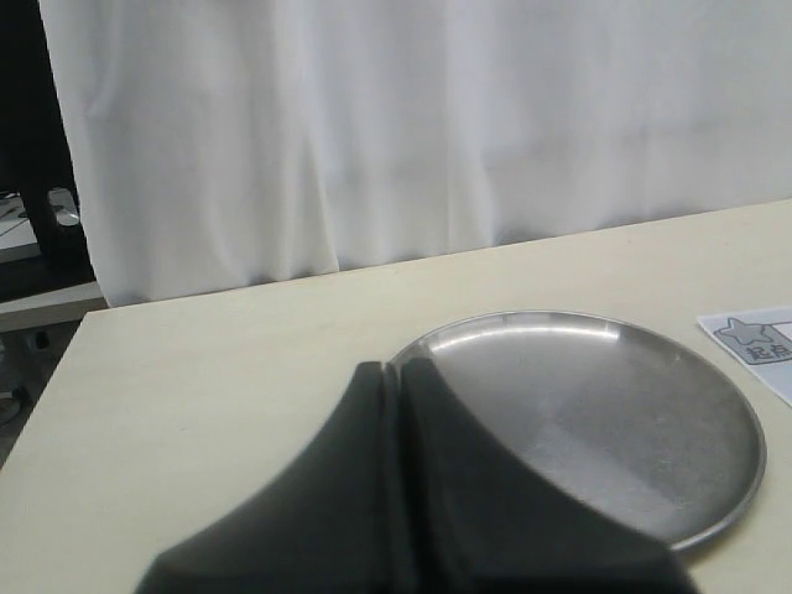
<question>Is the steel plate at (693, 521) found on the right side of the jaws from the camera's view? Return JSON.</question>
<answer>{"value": true}</answer>
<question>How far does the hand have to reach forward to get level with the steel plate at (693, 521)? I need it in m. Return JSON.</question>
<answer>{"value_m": 0.16}</answer>
